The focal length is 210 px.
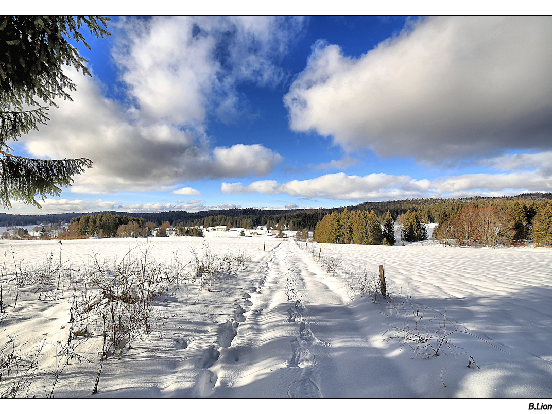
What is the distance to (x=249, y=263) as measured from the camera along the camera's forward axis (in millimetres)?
12586

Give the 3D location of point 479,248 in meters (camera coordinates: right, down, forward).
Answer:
(25.07, 5.22, 27.62)

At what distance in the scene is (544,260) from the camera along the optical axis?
558 inches

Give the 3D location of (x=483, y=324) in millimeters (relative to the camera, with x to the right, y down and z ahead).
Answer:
(3698, 2112, 4008)

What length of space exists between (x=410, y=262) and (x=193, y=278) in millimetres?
13139

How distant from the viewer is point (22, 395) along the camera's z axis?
1.95 metres

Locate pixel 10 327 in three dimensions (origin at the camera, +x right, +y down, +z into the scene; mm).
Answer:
(-4211, 1902, 2936)

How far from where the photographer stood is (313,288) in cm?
686

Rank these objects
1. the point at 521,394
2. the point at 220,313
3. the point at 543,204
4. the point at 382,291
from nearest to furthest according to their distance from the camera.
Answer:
the point at 521,394 → the point at 220,313 → the point at 382,291 → the point at 543,204

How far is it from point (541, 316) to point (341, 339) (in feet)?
13.3

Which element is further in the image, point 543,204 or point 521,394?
point 543,204

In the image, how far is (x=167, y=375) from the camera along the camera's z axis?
2.36 meters

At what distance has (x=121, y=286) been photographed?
4312 millimetres

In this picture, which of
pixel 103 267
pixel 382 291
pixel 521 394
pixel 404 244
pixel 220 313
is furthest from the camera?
pixel 404 244

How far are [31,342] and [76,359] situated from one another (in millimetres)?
970

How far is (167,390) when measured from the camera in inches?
85.8

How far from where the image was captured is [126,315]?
3378 mm

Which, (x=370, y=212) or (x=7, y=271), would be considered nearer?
(x=7, y=271)

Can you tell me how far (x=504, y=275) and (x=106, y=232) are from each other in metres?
39.5

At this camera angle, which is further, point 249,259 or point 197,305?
point 249,259

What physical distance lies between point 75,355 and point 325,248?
24.9m

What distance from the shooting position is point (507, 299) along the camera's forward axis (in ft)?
17.8

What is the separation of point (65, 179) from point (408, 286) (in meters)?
9.82
